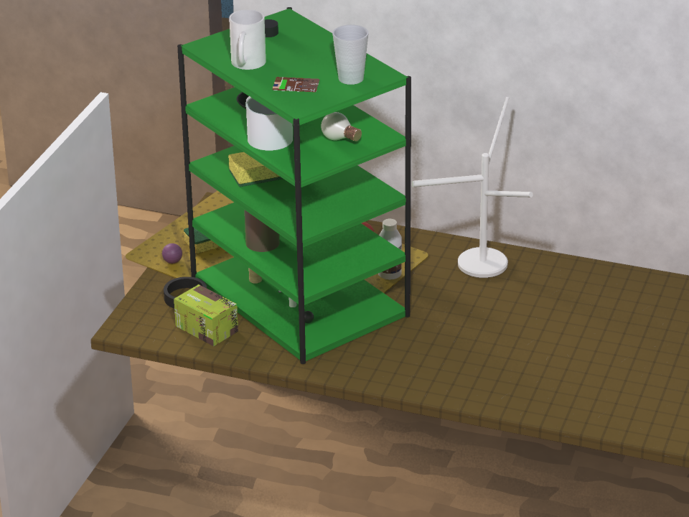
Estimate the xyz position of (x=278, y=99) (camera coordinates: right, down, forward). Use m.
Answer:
(-0.126, -0.305, 4.123)

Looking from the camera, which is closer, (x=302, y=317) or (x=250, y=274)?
(x=302, y=317)

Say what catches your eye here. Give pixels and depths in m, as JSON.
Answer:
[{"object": "cup", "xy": [350, 52], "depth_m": 4.125}, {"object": "box", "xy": [206, 314], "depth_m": 4.386}]

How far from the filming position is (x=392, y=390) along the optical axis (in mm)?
4277

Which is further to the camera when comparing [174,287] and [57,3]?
[57,3]

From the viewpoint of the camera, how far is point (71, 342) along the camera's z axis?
16.212ft

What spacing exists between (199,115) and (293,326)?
1.567 ft

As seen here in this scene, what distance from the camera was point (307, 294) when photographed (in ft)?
14.08

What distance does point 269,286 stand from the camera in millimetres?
4567

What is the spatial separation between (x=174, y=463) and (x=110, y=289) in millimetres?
460

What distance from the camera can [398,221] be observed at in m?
5.09

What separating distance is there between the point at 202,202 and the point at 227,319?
0.55 metres

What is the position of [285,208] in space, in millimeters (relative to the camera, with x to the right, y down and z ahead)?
(-119, -100, 4309)

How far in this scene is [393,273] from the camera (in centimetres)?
460.6

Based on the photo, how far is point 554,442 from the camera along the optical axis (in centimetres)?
526.4

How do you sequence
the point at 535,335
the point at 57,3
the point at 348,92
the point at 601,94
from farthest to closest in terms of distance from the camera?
1. the point at 57,3
2. the point at 601,94
3. the point at 535,335
4. the point at 348,92

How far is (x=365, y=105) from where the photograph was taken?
4.95 meters

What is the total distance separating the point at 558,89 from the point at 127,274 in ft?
5.39
